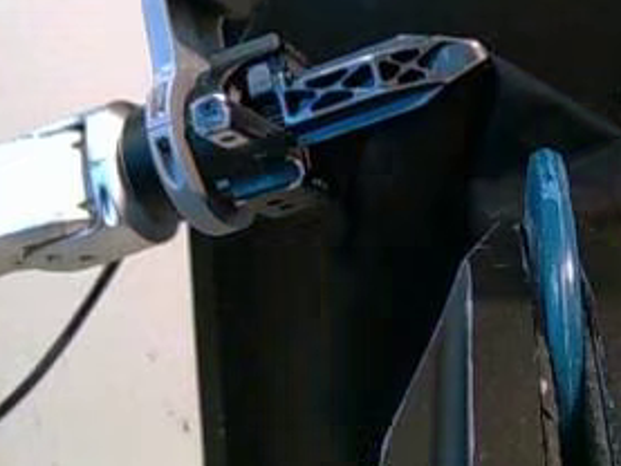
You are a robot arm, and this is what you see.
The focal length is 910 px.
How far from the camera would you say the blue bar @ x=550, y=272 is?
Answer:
About 0.084 m
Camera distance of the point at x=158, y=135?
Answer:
About 0.323 m
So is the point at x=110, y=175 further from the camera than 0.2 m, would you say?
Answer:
Yes
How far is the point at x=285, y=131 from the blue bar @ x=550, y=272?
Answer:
About 0.229 m
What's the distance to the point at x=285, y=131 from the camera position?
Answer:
About 0.307 m
